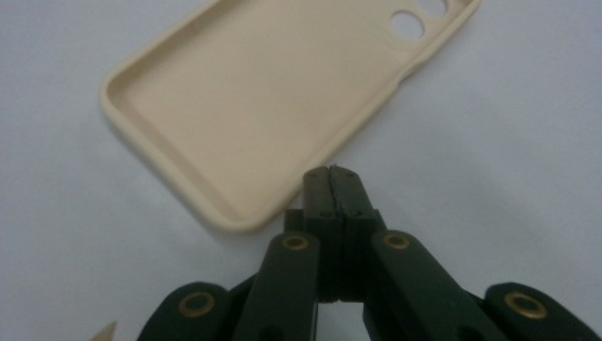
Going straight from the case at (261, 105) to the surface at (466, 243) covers 0.103 meters.
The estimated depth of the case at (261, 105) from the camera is 0.128 meters.
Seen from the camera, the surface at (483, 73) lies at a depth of 0.156 meters.
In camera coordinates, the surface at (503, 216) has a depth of 0.135 meters.
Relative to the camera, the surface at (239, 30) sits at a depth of 0.145 meters.
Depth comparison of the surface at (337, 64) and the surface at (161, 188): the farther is the surface at (337, 64).
